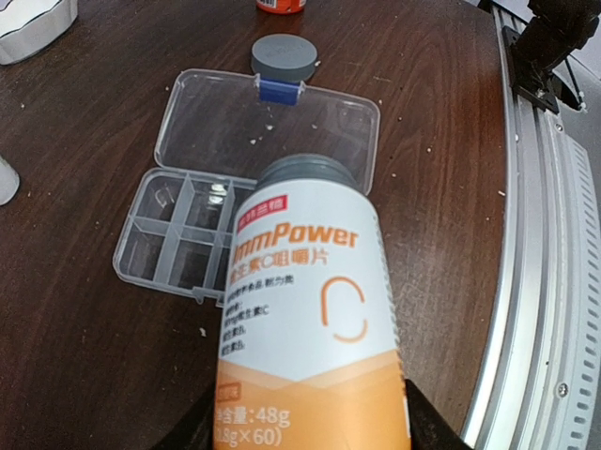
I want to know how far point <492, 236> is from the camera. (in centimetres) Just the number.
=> 19.6
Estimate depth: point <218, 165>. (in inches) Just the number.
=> 7.3
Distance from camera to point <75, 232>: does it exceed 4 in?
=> yes
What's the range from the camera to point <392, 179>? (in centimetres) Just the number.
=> 20.1
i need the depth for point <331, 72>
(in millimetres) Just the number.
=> 238
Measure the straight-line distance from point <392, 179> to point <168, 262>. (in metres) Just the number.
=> 0.145
